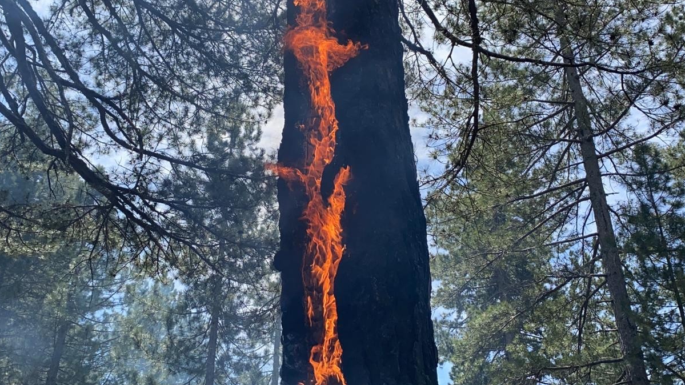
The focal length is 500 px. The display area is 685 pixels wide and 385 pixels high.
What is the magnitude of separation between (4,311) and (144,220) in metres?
11.8

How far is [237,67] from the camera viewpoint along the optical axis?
7140mm

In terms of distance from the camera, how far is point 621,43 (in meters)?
5.99

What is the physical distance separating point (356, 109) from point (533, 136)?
683 cm

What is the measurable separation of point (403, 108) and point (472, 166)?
307cm

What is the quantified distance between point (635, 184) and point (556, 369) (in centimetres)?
371

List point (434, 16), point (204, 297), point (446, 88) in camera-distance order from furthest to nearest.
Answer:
point (204, 297), point (446, 88), point (434, 16)

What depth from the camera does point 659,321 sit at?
9.21 metres

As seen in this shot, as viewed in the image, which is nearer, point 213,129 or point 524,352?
point 213,129

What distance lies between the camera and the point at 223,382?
18.9 m

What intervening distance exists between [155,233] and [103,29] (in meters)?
2.90

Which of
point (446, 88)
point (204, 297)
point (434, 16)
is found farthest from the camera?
point (204, 297)

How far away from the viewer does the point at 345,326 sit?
9.71 ft

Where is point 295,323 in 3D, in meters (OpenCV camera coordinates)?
(-0.30, 0.83, 3.16)

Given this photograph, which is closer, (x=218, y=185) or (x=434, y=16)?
(x=434, y=16)

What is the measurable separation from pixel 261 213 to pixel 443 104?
381cm

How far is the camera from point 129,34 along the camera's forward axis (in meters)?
6.79

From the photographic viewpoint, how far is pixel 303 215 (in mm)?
3404

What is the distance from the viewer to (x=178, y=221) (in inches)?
275

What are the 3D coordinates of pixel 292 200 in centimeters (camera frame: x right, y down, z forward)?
(-35, 6, 347)

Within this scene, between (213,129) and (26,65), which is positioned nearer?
(26,65)

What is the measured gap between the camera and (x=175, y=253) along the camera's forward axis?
23.9ft

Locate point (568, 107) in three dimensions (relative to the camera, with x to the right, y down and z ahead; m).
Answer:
(4.13, -1.58, 9.29)
